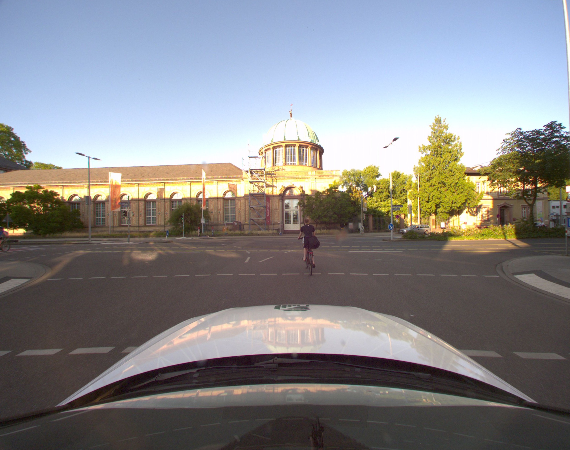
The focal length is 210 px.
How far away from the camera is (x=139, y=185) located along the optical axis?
127 ft

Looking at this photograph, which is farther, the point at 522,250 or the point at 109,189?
the point at 109,189

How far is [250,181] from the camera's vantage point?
34613mm

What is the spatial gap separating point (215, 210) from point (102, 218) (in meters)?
25.0

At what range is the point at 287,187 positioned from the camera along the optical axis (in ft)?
117

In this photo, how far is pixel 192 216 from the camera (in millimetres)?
32718

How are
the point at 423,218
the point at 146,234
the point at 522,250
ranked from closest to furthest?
the point at 522,250
the point at 146,234
the point at 423,218

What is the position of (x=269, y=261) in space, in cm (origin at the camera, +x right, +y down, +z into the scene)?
(-85, 163, 930)

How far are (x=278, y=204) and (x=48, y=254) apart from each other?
26984 millimetres

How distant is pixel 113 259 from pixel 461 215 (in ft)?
157

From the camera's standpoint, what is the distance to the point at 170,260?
10213 mm

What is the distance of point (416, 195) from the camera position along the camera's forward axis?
38.3m

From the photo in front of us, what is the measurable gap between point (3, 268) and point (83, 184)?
40665 mm

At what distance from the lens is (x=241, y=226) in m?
37.2

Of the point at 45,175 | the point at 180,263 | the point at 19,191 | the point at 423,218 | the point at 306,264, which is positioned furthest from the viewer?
the point at 45,175

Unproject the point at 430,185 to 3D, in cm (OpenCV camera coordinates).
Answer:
(2474, -657, 3720)

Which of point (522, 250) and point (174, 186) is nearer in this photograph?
point (522, 250)

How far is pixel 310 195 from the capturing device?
3605 centimetres

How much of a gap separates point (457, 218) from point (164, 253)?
45897 mm

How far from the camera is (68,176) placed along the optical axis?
43.3m

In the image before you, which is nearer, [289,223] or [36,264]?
[36,264]

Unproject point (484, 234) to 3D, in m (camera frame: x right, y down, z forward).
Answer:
(17.70, 0.93, 19.29)

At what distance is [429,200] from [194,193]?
4080 cm
